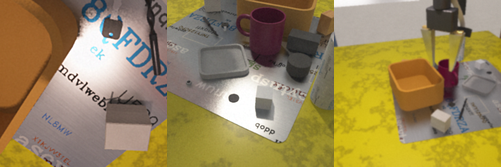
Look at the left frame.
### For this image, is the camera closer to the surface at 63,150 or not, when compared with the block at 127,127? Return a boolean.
False

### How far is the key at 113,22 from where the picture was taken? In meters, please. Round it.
The camera is 0.21 meters from the key at 113,22.

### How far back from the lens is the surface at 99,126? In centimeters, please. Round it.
26 centimeters from the camera.

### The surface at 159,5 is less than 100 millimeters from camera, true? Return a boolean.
False

